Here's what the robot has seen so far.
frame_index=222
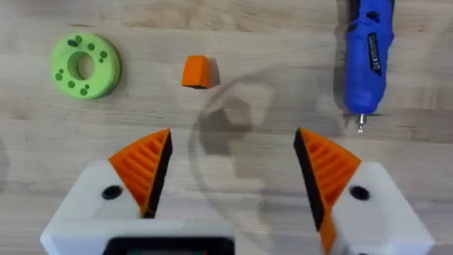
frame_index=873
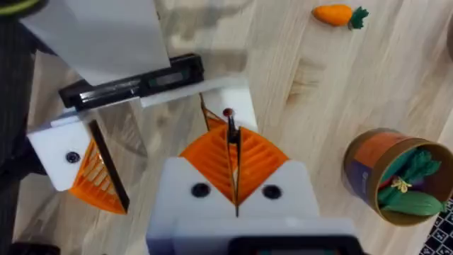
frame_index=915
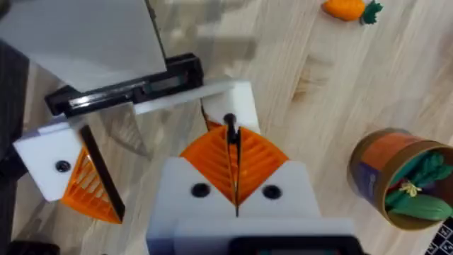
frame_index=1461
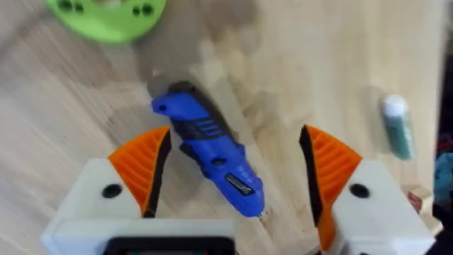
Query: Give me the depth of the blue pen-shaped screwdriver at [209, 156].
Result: 27.1 centimeters.
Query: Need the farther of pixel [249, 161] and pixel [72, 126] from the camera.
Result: Pixel [249, 161].
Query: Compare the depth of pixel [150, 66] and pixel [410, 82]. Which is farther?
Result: Pixel [410, 82].
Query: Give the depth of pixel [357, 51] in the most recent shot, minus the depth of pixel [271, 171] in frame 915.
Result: 17.6 centimeters.
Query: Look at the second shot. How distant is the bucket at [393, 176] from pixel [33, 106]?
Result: 53.5 centimeters.
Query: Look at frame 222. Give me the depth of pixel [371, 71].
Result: 30.7 centimeters.
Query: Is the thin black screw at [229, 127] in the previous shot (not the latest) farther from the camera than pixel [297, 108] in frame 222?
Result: No.
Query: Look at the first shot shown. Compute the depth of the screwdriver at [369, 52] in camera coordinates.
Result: 30.6 centimeters.
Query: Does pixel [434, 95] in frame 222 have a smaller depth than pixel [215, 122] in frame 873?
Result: No.
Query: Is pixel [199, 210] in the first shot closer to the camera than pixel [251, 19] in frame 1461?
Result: No.
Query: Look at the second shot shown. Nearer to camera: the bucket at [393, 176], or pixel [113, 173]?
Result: Pixel [113, 173].
